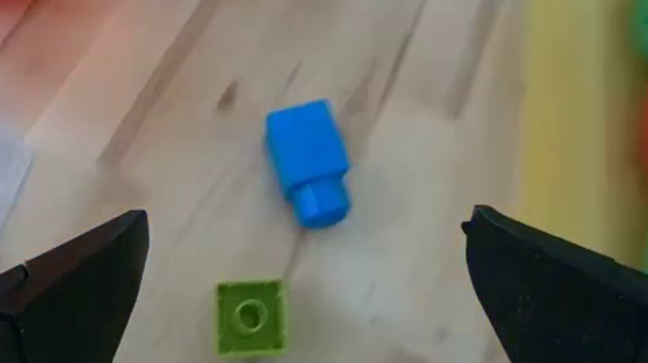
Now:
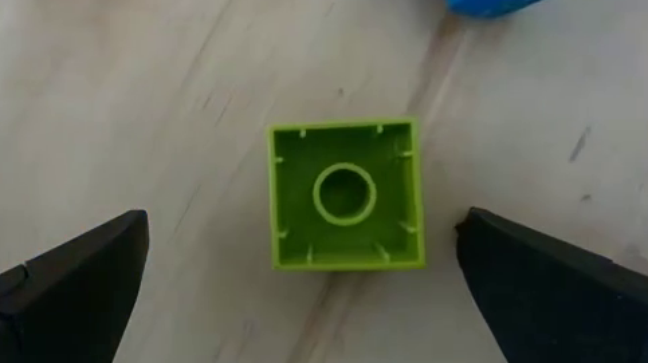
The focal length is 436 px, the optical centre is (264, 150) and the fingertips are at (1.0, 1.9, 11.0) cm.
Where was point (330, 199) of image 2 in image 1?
[244, 319]
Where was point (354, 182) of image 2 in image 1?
[256, 311]
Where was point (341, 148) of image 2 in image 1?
[250, 291]
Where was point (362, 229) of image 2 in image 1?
[259, 334]
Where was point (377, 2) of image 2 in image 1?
[268, 218]
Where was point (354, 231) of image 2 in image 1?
[256, 335]
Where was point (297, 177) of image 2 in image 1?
[228, 307]
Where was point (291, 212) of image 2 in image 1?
[225, 326]
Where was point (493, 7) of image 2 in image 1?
[321, 223]
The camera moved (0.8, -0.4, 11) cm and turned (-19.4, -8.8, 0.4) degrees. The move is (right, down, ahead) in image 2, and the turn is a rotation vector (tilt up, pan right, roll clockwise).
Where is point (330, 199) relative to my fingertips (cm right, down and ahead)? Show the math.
Same point in image 1: (244, 319)
Lens distortion: small
With the camera's turn undone = (244, 319) rotated by (19.4, 8.8, -0.4) degrees = (311, 164)
Shift in y = 164 - 199 = -35 px
Pixels from centre = 164 - 150 = 14 px
Depth = (focal length × move down - pixels from centre × move ahead) / shift = (436 × (-0.4) - 14 × 11) / (-35) = (-174.4 - 154) / (-35) = -328.4 / (-35) = 9.4 cm
Right of the camera = (x - centre x) × depth / focal length = (330 - 264) × 9.4 / 436 = 1.4 cm
Down from the camera = (y - centre y) × depth / focal length = (199 - 150) × 9.4 / 436 = 1.1 cm
From the fingertips = (right, down, depth) - fingertips = (1.4, 1.1, 9.4) - (1.0, 1.9, 11.0) = (0.4, -0.8, -1.6) cm
Between the fingers? maybe
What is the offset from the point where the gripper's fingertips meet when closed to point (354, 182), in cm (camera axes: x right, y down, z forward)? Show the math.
Same point in image 1: (256, 311)
Lens distortion: small, but the shift is too small to rely on once the turn is undone
Depth by eye ≈ 9.5 cm
Right of the camera = (x - centre x) × depth / focal length = (354 - 264) × 9.5 / 436 = 2.0 cm
Down from the camera = (y - centre y) × depth / focal length = (182 - 150) × 9.5 / 436 = 0.7 cm
From the fingertips = (right, down, depth) - fingertips = (2.0, 0.7, 9.5) - (1.0, 1.9, 11.0) = (1.0, -1.2, -1.5) cm
Between the fingers? maybe
